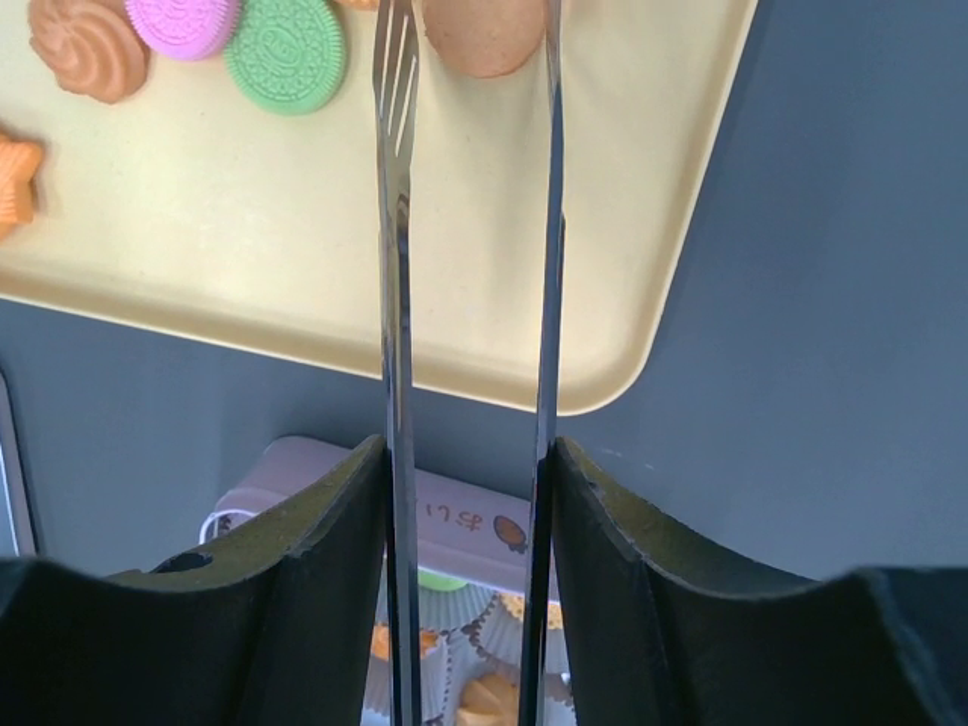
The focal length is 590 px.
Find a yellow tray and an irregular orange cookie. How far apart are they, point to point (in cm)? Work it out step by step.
Yellow tray: pixel (206, 218), depth ≈ 23.9 cm
Irregular orange cookie: pixel (85, 38), depth ≈ 20.5 cm
Offset in the image plane ≈ 6.0 cm
Depth offset = 23.9 - 20.5 = 3.4 cm
Straight-line distance = √(offset in the image plane² + depth offset²) = √(6.0² + 3.4²) = 6.9 cm
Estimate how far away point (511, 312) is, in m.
0.241
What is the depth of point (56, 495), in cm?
30.5
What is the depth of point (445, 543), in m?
0.238
